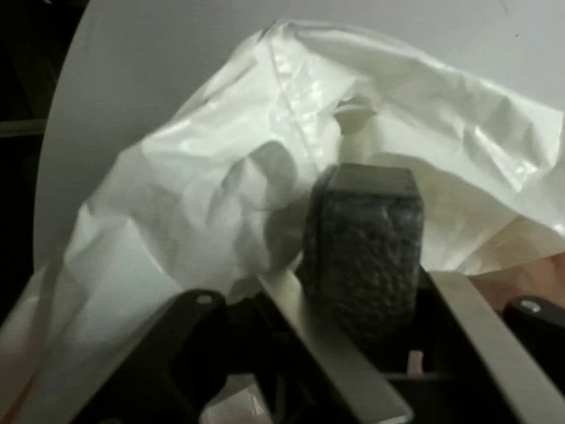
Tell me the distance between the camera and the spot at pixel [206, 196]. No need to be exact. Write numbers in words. thirteen centimetres
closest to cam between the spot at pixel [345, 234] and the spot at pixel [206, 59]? the spot at pixel [345, 234]
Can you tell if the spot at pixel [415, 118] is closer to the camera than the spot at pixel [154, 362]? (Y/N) N
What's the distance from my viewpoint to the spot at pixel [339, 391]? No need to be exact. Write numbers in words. eight centimetres
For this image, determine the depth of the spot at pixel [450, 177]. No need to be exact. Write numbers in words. eighteen centimetres
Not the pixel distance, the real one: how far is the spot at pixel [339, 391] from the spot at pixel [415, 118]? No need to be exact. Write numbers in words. thirteen centimetres
